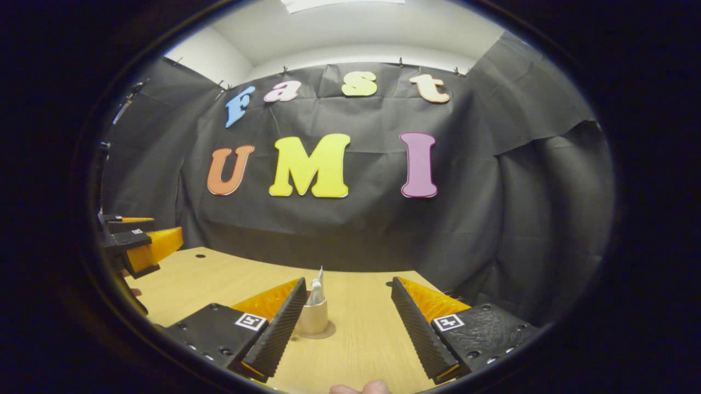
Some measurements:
From the camera's viewpoint, the farther of the cup at pixel <312, 318> and pixel <248, 241> is pixel <248, 241>.
Straight-line distance, the cup at pixel <312, 318> to the coaster at pixel <331, 331>: 85 millimeters.
In this image, the depth of the coaster at pixel <331, 331> is roughly 280 millimeters.
Between pixel <240, 120> and pixel <478, 236>, the distance is 1497 millimeters.
The range from the camera to pixel <396, 247> is 680 millimeters.
The distance from the camera to pixel <240, 120> is 831 millimeters.
Comparing pixel <478, 236> with pixel <247, 197>, the object at greater depth is pixel <247, 197>.
Pixel <466, 126> sits 655 millimeters from the camera.
